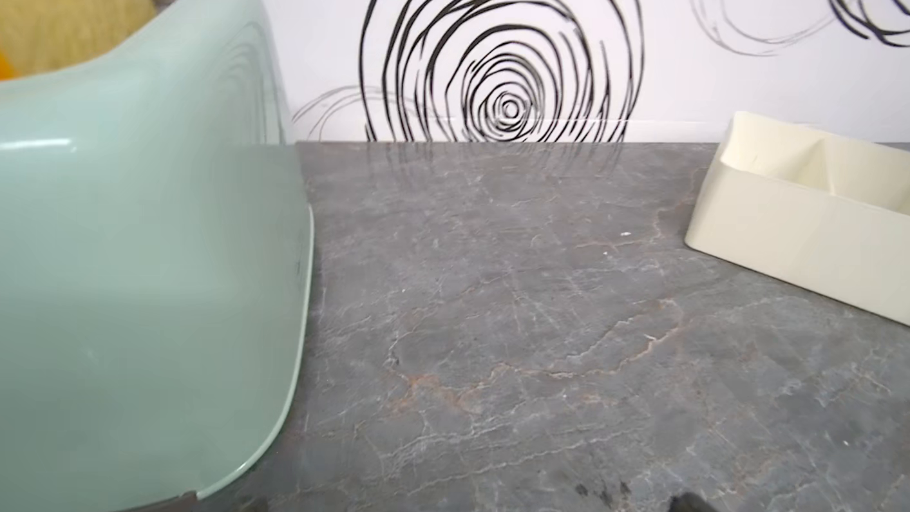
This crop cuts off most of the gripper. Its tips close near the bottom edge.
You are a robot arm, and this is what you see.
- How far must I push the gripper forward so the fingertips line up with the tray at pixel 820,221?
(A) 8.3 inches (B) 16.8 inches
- A
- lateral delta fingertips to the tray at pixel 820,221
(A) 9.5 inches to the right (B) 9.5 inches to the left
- A
